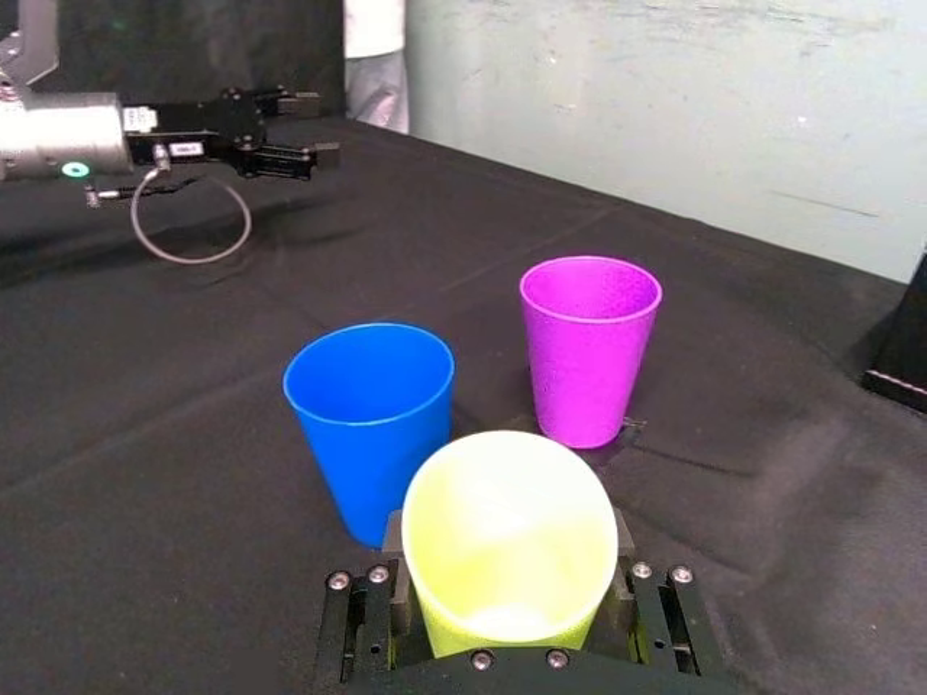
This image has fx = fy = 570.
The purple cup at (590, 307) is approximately 2 inches in width.
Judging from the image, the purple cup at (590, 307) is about 4 inches long.
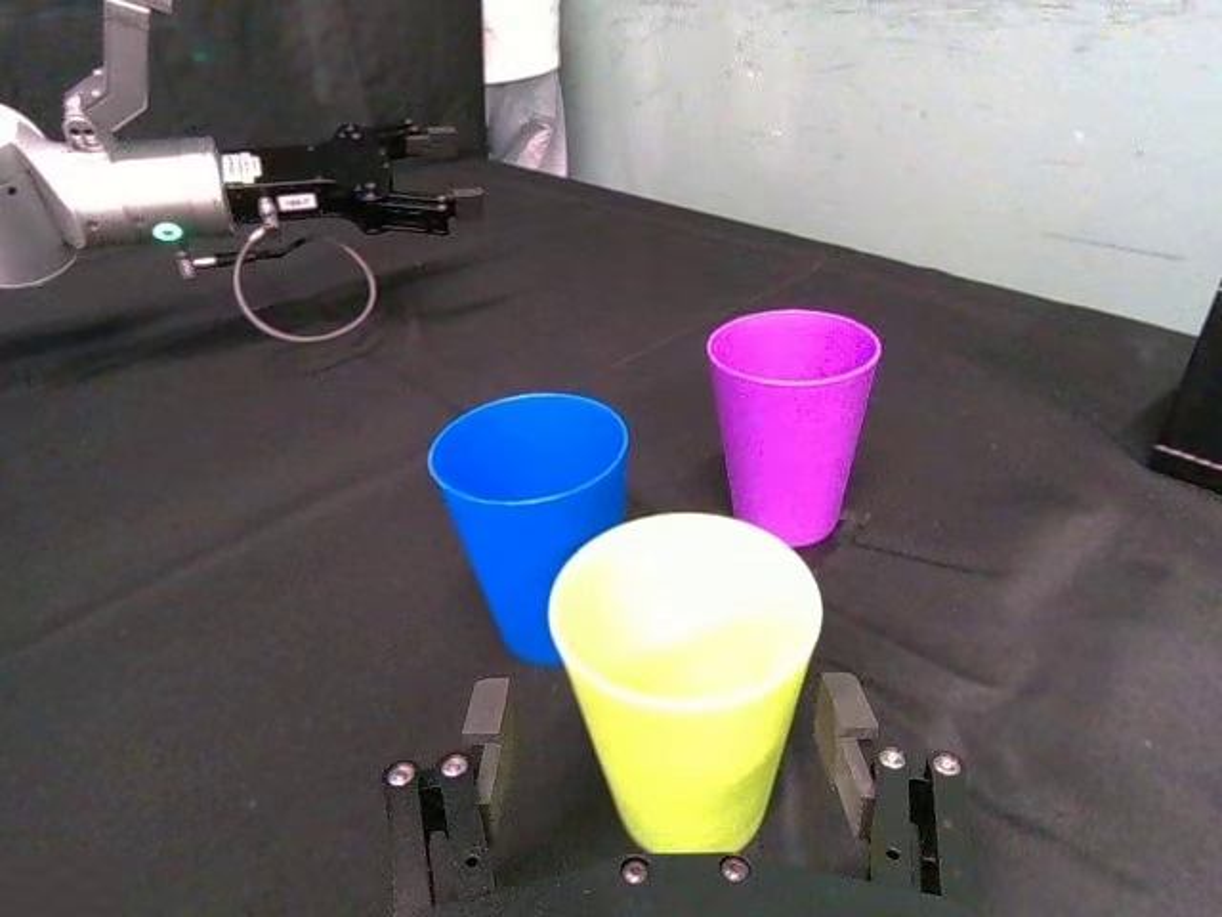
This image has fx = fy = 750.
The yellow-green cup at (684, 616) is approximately 2 inches in width.
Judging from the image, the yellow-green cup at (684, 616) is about 3 inches long.
